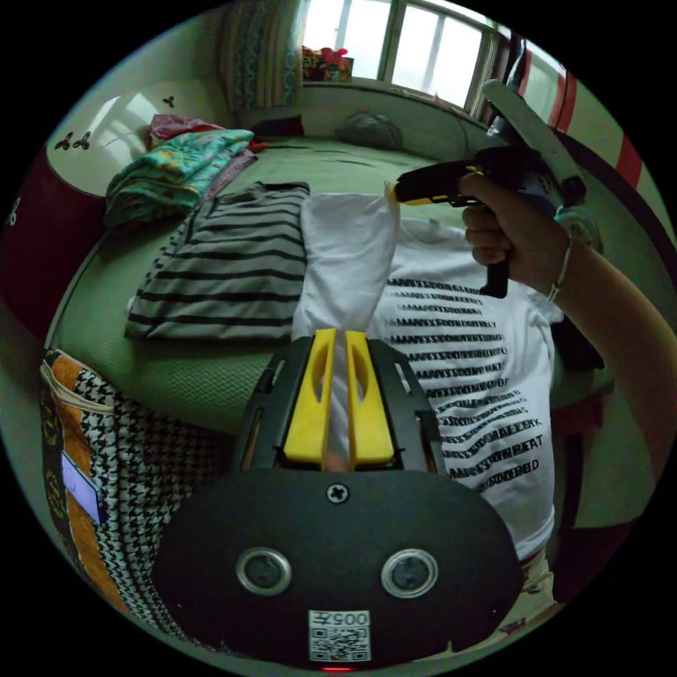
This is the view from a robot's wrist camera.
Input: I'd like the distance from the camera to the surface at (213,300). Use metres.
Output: The estimated depth of the surface at (213,300) from the camera is 0.254 m.
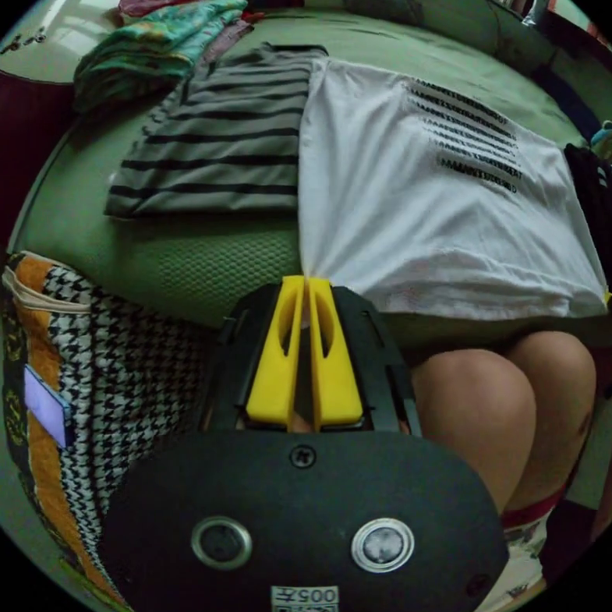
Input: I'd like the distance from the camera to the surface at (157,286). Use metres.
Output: The estimated depth of the surface at (157,286) from the camera is 0.245 m.
